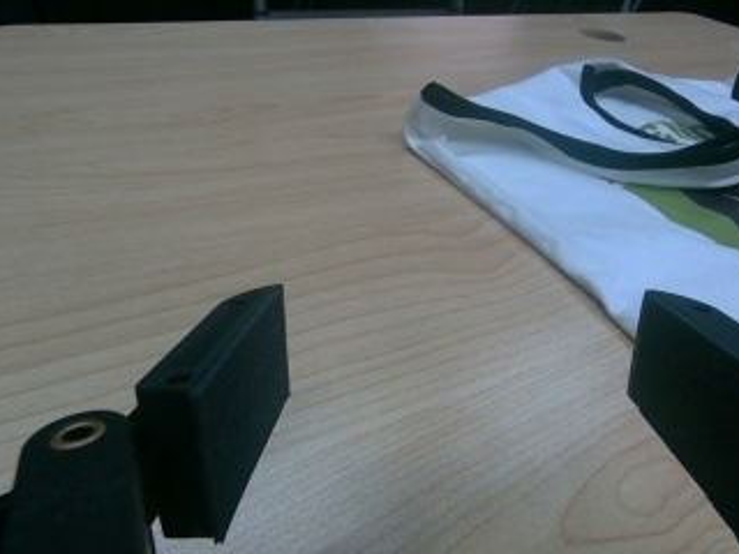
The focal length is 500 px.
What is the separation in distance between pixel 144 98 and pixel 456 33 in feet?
0.987

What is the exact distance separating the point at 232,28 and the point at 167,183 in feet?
0.859

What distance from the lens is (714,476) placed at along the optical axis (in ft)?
0.240

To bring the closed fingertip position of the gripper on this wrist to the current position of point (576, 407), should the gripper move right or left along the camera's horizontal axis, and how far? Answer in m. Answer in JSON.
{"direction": "right", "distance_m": 0.045}

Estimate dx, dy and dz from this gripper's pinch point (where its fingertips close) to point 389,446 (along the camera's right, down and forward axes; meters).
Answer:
(-0.014, 0.039, 0.026)

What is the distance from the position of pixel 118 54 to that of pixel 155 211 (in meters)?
0.217

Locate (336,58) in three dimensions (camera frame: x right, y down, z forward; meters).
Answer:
(-0.026, -0.171, 0.395)

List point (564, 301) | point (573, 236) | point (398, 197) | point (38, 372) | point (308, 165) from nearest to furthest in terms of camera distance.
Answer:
point (38, 372)
point (564, 301)
point (573, 236)
point (398, 197)
point (308, 165)

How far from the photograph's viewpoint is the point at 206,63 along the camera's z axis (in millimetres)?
366

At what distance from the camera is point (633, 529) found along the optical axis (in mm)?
121

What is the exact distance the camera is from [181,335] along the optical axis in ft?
0.548

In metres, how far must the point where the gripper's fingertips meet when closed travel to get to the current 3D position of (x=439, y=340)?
0.059

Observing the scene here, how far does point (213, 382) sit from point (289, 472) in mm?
71

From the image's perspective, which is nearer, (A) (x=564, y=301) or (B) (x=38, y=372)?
(B) (x=38, y=372)

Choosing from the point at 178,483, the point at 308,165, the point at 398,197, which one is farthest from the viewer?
the point at 308,165

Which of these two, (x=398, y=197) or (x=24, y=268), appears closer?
(x=24, y=268)

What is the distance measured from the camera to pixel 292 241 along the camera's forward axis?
209 millimetres

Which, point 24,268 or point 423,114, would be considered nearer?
point 24,268

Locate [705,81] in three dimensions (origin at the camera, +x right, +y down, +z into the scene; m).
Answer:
(0.276, -0.161, 0.387)

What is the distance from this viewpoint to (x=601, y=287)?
18.8cm

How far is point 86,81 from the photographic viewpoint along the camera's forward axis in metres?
0.328

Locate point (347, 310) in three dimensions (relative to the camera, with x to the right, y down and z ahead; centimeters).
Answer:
(-0.7, 1.2, 17.9)

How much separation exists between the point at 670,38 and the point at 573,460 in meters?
0.575

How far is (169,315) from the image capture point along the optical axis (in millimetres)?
175

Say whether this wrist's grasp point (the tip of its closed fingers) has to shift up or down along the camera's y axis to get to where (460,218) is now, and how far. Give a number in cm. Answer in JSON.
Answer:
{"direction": "up", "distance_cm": 3.5}

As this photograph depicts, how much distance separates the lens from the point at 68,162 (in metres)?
0.250

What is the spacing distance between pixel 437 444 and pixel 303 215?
122 mm
